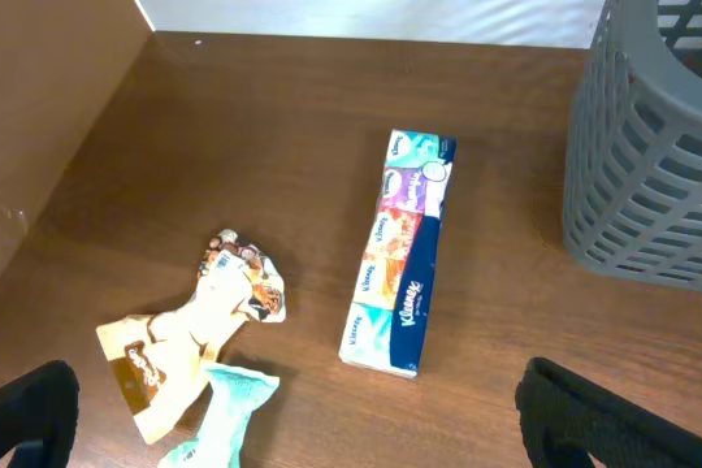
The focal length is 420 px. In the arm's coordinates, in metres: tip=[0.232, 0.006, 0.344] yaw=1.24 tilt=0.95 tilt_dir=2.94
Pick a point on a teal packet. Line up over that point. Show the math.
Teal packet: pixel (245, 388)
Where the gripper would land: (381, 439)
Error right in the image: about -0.133 m
Error up in the image: about 0.046 m
Image right, in the arm's axes = (cos(yaw), sin(yaw)) = (cos(1.24), sin(1.24)) = (0.325, 0.946)
Image up, in the arm's axes = (-sin(yaw), cos(yaw)) = (-0.946, 0.325)
Move = error right * image right + error up * image up = -0.133 * (0.325, 0.946) + 0.046 * (-0.946, 0.325) = (-0.087, -0.111) m
Goal = tip + move = (0.232, 0.006) + (-0.087, -0.111) = (0.145, -0.105) m
Length of the move = sqrt((-0.087)^2 + (-0.111)^2) = 0.141 m
Lined up already (within 0.02 m)? 0.141 >= 0.02, so no
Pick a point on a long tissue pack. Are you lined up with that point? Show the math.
Long tissue pack: pixel (384, 336)
Where the gripper would land: (381, 439)
Error right in the image: about 0.011 m
Error up in the image: about 0.085 m
Image right, in the arm's axes = (cos(yaw), sin(yaw)) = (cos(1.24), sin(1.24)) = (0.325, 0.946)
Image up, in the arm's axes = (-sin(yaw), cos(yaw)) = (-0.946, 0.325)
Move = error right * image right + error up * image up = 0.011 * (0.325, 0.946) + 0.085 * (-0.946, 0.325) = (-0.077, 0.038) m
Goal = tip + move = (0.232, 0.006) + (-0.077, 0.038) = (0.155, 0.044) m
Length of the move = sqrt((-0.077)^2 + 0.038^2) = 0.086 m
Lined up (within 0.02 m)? 0.086 >= 0.02, so no
